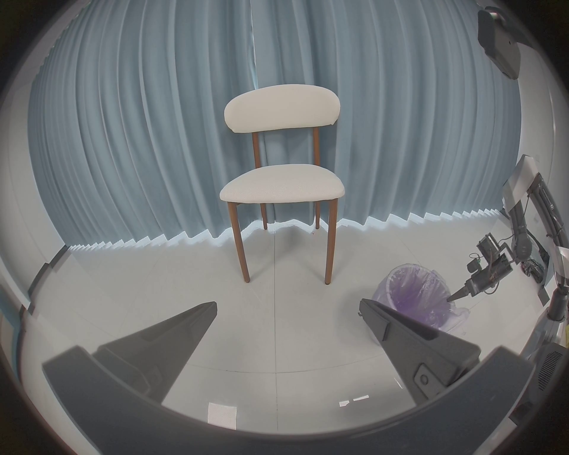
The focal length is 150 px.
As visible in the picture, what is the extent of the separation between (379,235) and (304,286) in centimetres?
61.7

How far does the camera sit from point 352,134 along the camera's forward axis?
28.27 inches

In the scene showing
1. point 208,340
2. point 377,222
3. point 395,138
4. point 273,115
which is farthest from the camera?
point 377,222

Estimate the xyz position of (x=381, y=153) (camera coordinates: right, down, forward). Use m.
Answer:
(0.578, -0.440, 0.764)

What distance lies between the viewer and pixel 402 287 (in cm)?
40.7

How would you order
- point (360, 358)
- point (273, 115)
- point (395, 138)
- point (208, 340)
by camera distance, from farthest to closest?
point (395, 138), point (273, 115), point (208, 340), point (360, 358)

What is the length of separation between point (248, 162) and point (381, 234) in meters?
0.934

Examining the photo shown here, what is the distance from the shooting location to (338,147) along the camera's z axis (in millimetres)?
697

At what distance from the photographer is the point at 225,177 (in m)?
0.756

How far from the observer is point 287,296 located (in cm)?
62.9

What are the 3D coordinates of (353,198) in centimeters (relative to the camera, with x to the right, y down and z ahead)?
(43.8, -18.5, 91.3)

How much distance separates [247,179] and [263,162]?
29.8cm

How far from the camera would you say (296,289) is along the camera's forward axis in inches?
25.76

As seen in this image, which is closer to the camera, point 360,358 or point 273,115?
point 360,358

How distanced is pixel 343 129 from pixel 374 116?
176 mm

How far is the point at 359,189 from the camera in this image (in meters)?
0.855

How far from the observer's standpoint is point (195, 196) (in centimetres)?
79.1

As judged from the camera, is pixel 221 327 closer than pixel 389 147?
Yes

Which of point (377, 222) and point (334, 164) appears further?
point (377, 222)

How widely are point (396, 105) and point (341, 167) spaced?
48.4cm

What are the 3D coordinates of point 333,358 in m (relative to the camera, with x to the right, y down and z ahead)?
(0.165, 0.443, 0.409)

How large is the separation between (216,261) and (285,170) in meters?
0.610

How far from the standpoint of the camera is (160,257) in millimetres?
851
